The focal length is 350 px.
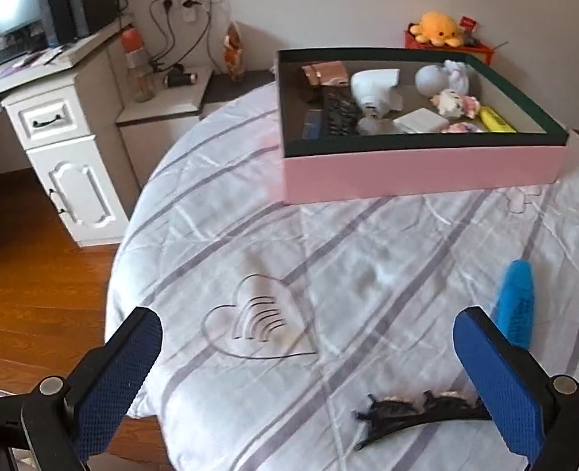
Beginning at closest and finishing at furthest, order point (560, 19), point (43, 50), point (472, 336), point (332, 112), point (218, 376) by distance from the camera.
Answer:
point (472, 336), point (218, 376), point (332, 112), point (43, 50), point (560, 19)

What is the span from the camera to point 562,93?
1.411 metres

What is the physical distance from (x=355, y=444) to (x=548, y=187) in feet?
1.007

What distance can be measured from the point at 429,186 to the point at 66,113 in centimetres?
98.9

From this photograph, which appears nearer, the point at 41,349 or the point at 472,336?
the point at 472,336

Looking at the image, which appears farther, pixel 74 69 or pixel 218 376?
pixel 74 69

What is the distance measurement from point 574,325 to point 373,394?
155mm

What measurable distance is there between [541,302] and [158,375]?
0.861 feet

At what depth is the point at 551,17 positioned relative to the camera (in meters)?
1.111

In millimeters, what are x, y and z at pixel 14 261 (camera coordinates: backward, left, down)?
(-1198, 1200, 142)

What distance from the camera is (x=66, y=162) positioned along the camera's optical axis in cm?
95.4

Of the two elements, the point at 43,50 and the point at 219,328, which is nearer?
the point at 219,328

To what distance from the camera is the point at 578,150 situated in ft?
1.081

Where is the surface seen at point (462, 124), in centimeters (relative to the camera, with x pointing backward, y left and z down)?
(-31.9, -17.6, -11.1)

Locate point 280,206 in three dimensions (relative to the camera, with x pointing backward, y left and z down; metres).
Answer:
(-0.287, 0.007, -0.023)

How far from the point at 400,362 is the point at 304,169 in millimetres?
157

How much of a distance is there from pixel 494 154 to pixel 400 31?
1256mm

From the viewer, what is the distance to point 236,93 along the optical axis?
46.07 inches

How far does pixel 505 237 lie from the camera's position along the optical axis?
0.821ft

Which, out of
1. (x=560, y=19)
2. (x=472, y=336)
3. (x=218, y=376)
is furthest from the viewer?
(x=560, y=19)

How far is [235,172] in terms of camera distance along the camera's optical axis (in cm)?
32.0

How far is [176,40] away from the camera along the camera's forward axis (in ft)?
3.892

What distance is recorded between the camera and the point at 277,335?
20.6cm
